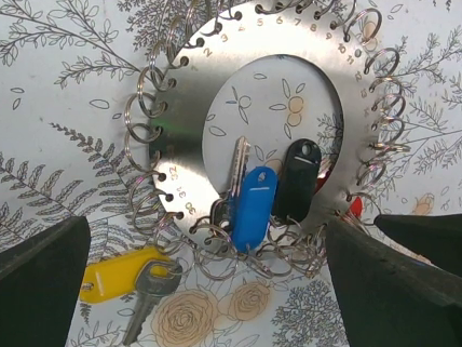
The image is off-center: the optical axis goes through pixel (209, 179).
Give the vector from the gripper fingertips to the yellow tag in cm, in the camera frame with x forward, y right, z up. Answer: [5.7, -4.8, -3.0]
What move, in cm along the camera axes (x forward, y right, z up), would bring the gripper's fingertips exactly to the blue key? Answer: [7.0, 2.6, 1.0]
